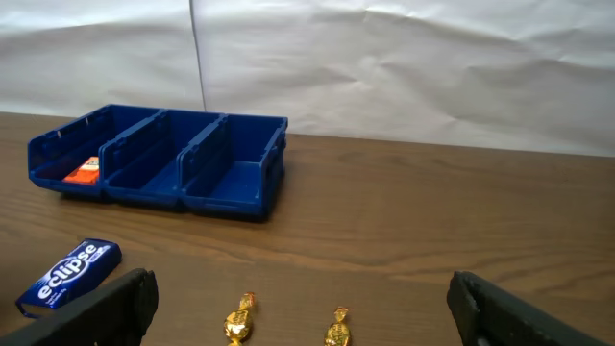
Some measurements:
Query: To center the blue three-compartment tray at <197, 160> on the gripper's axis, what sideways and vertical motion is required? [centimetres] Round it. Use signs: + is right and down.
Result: (-14, 9)
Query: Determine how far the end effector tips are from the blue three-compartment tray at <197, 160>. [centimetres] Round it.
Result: 32
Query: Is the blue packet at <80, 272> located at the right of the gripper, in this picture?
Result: no
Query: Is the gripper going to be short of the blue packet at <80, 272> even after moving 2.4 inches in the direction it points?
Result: yes
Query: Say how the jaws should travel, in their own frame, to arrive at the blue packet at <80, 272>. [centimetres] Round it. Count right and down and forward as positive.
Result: (-21, 13, 13)
